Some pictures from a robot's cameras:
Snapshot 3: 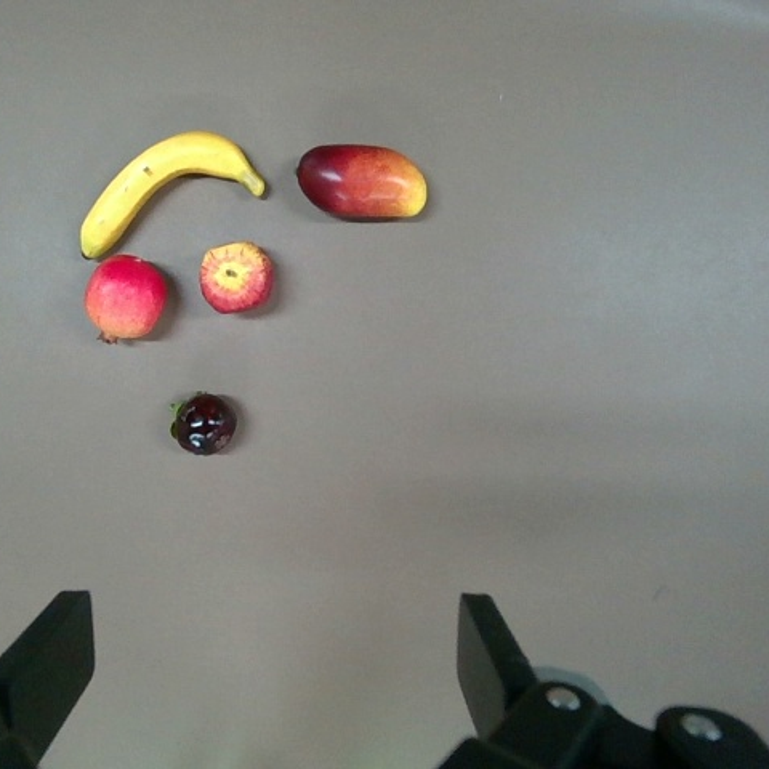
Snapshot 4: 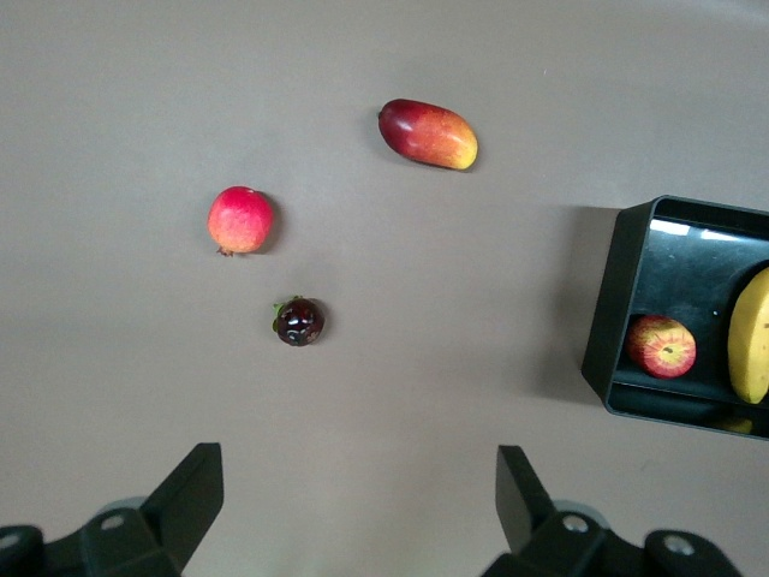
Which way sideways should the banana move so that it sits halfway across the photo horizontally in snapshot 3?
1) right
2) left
1

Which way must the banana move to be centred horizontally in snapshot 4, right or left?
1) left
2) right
1

